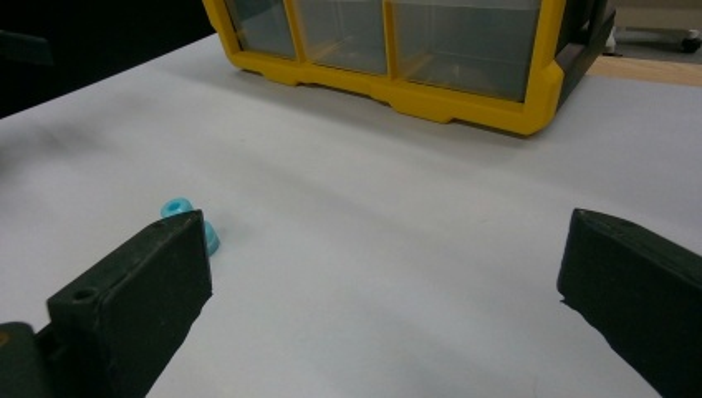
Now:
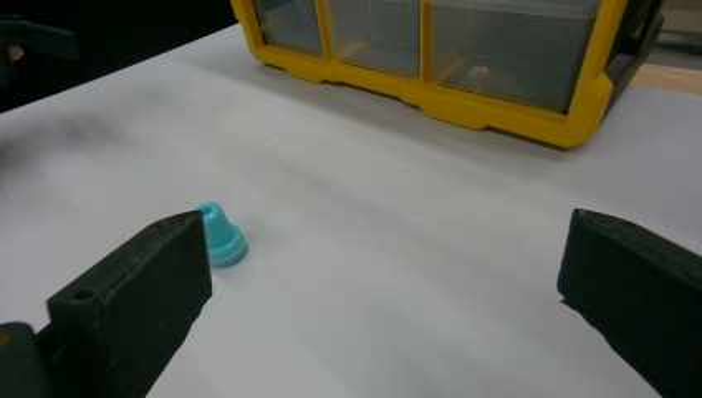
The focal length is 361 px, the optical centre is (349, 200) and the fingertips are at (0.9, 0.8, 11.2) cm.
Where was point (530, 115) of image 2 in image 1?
[491, 105]
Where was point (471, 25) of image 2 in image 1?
[436, 23]
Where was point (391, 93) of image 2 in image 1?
[362, 92]
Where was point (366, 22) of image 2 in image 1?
[338, 25]
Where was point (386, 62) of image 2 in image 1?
[356, 62]
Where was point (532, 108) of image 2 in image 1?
[493, 99]
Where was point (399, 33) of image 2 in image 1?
[372, 35]
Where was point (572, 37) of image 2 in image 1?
[524, 29]
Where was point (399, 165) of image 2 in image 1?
[369, 158]
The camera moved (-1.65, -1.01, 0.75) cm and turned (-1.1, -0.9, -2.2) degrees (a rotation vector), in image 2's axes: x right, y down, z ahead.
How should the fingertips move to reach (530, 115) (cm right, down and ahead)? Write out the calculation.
Match in image 1: (491, 105)
Lens distortion: small
With the camera's turn undone = (491, 105) rotated by (1.1, 0.9, 2.2) degrees = (502, 103)
Disparity in x = 502 − 530 = -28 px
Pixels from centre = 502 − 349 = 153 px
Depth = (focal length × move right − pixels from centre × move ahead) / disparity = (361 × (-1.65) − 153 × 0.75) / (-28) = (-595.65 − 114.75) / (-28) = -710.4 / (-28) = 25.4 cm
Right of the camera ≈ 12.9 cm
Down from the camera ≈ -6.0 cm
From the fingertips = (right, down, depth) − fingertips = (12.9, -6.0, 25.4) − (0.9, 0.8, 11.2) = (12.0, -6.8, 14.2) cm
Would the fingertips close on that exact spot? no
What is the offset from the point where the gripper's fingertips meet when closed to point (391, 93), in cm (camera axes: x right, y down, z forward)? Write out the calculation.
Match in image 1: (362, 92)
Lens distortion: small
With the camera's turn undone = (362, 92) rotated by (1.1, 0.9, 2.2) degrees = (372, 85)
Disparity in x = 372 − 391 = -19 px
Pixels from centre = 372 − 349 = 23 px
Depth = (focal length × move right − pixels from centre × move ahead) / disparity = (361 × (-1.65) − 23 × 0.75) / (-19) = (-595.65 − 17.25) / (-19) = -612.9 / (-19) = 32.3 cm
Right of the camera = (x − centre x) × depth / focal length = (391 − 349) × 32.3 / 361 = 3.8 cm
Down from the camera = (y − centre y) × depth / focal length = (93 − 200) × 32.3 / 361 = -9.6 cm
From the fingertips = (right, down, depth) − fingertips = (3.8, -9.6, 32.3) − (0.9, 0.8, 11.2) = (2.9, -10.4, 21.1) cm
Would the fingertips close on that exact spot? no
